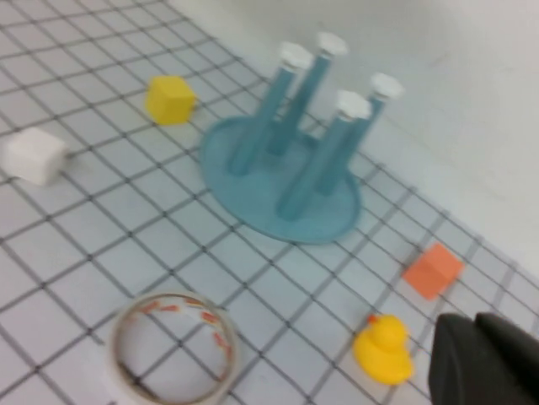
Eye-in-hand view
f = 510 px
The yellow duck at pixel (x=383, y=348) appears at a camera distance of 0.397 m.
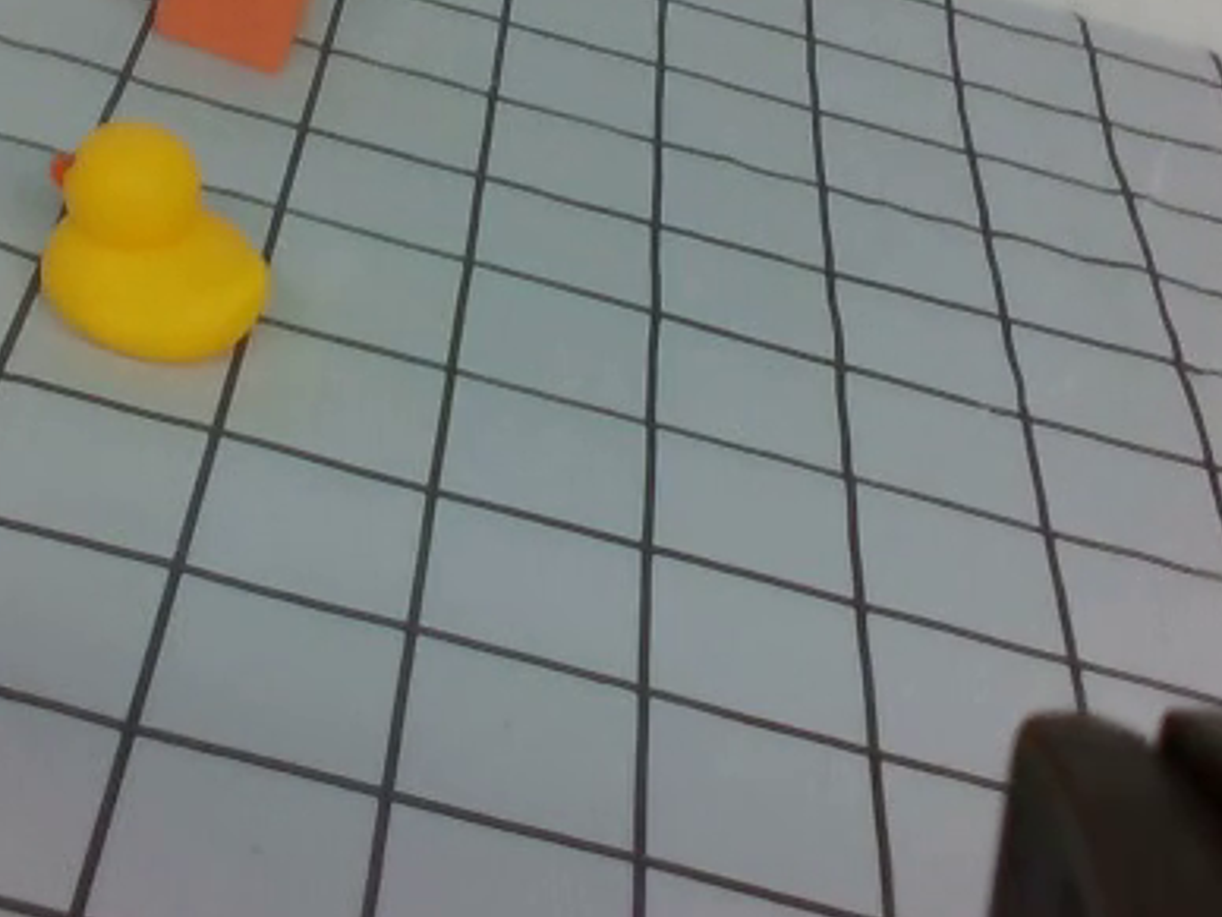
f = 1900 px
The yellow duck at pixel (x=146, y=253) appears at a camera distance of 0.404 m.
